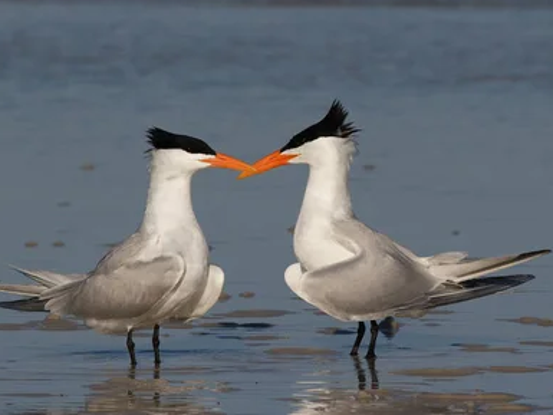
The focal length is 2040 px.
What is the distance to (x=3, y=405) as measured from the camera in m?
9.81

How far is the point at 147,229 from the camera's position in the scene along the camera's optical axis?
1130 cm

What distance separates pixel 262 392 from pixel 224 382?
364 millimetres

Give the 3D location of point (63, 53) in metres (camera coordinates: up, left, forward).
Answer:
(2.09, 2.88, 27.79)

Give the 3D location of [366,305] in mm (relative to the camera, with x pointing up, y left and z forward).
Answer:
(-536, -496, 11213)

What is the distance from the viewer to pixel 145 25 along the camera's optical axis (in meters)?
32.3

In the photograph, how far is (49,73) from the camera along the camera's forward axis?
83.1 ft

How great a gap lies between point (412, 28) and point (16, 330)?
20.2 metres

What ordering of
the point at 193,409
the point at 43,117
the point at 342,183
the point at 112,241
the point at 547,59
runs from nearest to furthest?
the point at 193,409 → the point at 342,183 → the point at 112,241 → the point at 43,117 → the point at 547,59

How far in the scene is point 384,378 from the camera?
35.1ft

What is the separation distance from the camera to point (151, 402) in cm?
1008

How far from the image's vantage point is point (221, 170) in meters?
18.1

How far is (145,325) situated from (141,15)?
23191 mm

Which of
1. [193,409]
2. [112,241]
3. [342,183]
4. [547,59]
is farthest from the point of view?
[547,59]

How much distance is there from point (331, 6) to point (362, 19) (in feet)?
9.90

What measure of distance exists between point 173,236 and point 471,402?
2164 millimetres

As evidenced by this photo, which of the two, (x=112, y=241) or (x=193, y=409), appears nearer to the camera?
(x=193, y=409)

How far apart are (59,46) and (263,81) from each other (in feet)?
17.3

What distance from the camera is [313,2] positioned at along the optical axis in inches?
1452

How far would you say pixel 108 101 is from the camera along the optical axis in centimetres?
2273

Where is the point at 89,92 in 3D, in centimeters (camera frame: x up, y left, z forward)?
(133, 215, 2362)

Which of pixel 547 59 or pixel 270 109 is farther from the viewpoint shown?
pixel 547 59
